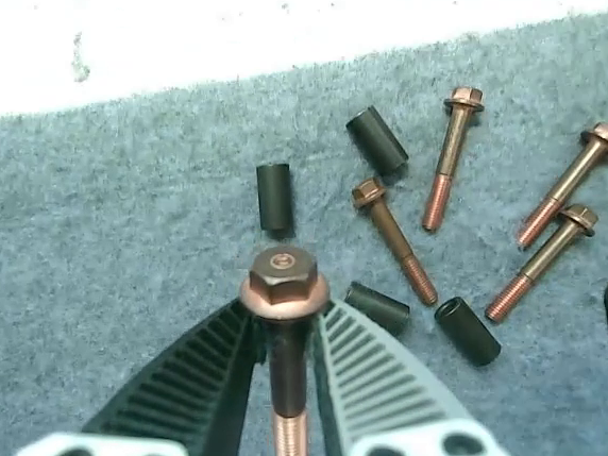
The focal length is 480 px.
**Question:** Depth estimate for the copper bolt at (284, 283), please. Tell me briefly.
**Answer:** The depth of the copper bolt at (284, 283) is 10.9 centimetres.

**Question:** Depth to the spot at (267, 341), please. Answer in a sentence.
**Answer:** Along the camera's viewing axis, the spot at (267, 341) is 11.8 centimetres out.

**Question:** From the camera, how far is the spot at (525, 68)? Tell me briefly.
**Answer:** The depth at the spot at (525, 68) is 26.1 centimetres.

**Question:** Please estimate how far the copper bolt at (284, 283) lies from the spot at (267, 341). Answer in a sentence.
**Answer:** In the real scene, the copper bolt at (284, 283) and the spot at (267, 341) are separated by 1.9 centimetres, point to point.

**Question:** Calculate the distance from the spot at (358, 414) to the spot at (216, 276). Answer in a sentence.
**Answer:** Measured in 3D, the distance from the spot at (358, 414) to the spot at (216, 276) is 19.4 centimetres.

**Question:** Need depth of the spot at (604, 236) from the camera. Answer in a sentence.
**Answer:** Relative to the camera, the spot at (604, 236) sits at a depth of 26.2 centimetres.

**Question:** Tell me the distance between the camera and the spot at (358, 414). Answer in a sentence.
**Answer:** The distance from the camera to the spot at (358, 414) is 8.4 centimetres.

